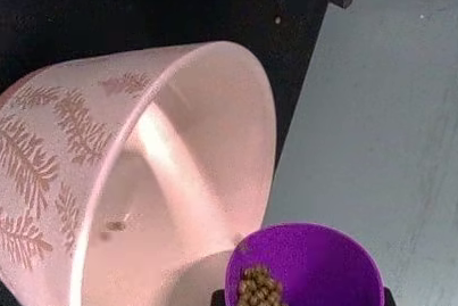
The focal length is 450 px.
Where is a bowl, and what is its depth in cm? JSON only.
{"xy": [21, 164], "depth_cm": 13.8}
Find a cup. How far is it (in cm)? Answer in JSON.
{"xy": [331, 291], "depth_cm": 16.6}
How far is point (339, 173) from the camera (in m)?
0.751
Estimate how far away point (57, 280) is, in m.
0.122
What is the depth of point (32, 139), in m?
0.140
